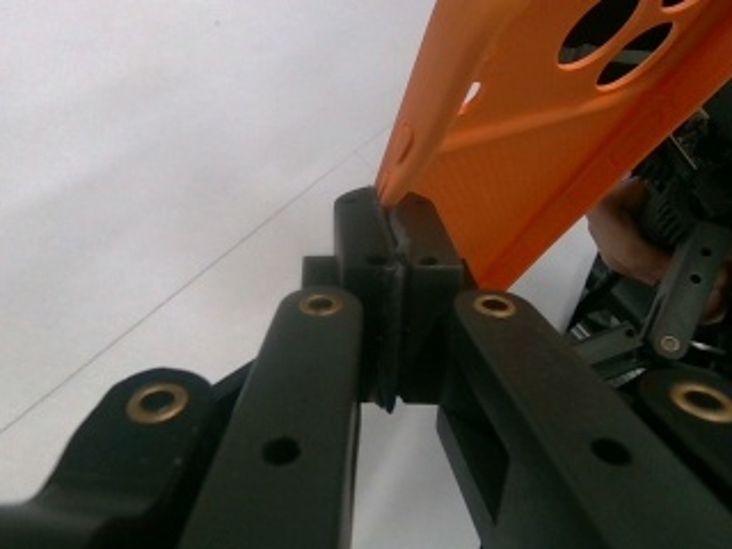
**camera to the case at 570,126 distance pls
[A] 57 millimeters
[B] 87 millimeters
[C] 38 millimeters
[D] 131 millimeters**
D

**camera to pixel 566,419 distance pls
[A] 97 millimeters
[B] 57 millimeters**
B

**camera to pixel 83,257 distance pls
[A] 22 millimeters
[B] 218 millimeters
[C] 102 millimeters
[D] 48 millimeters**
B

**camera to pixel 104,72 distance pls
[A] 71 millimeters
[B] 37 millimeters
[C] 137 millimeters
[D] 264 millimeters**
D

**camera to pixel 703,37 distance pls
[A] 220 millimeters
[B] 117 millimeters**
B

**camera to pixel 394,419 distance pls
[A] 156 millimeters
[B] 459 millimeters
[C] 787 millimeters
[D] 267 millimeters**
D

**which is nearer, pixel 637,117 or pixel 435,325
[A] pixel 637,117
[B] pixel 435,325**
B

